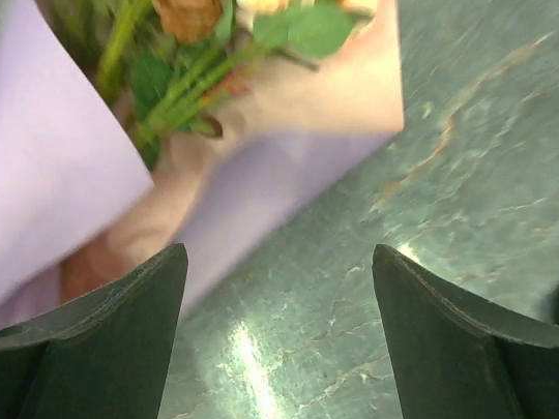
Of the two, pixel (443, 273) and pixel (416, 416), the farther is pixel (443, 273).
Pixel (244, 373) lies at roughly 32.0 centimeters from the camera.
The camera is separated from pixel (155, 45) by 27.9 centimeters.
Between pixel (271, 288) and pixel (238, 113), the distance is 14.4 centimeters.
